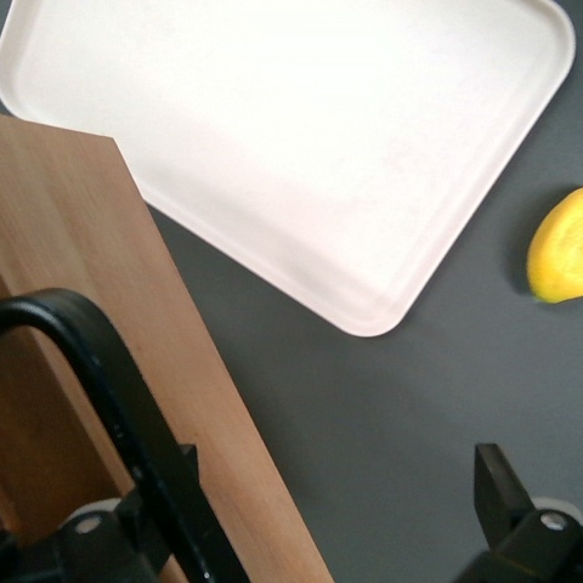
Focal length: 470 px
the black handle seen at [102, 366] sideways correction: Left by 1.9 inches.
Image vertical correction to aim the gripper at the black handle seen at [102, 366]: Up.
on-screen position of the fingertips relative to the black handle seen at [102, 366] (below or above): Below.
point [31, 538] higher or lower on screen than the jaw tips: Lower.
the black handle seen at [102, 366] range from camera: 4.0 inches.
